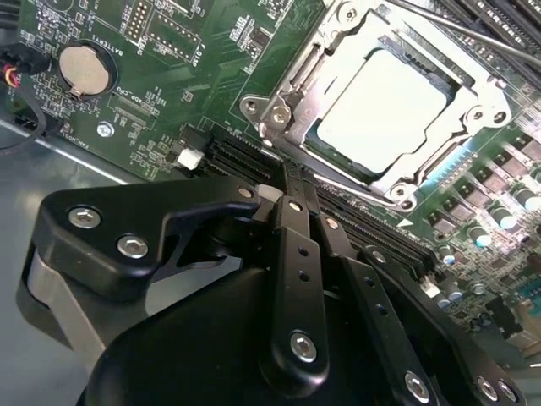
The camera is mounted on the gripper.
camera-to-thin metal lever located at (473,32) minus camera-to-spot at (273,288) in centimeters? Answer: 4.9
camera-to-cpu cover located at (292,94) minus camera-to-spot at (265,240) in centimeters? Answer: 3.4
camera-to-spot at (453,202) minus camera-to-spot at (223,197) in centimeters? Answer: 6.4
Please tell me the depth of the round silver battery located at (85,68) as seen from the camera. Give it in centimeters. Answer: 13.6
How far away from the viewer does the spot at (505,342) sit in centimeters? Answer: 20.5
How far away from the viewer does the spot at (130,216) sit in centimeters? Answer: 7.7
Camera-to-spot at (116,196) range in centimeters? Answer: 8.1
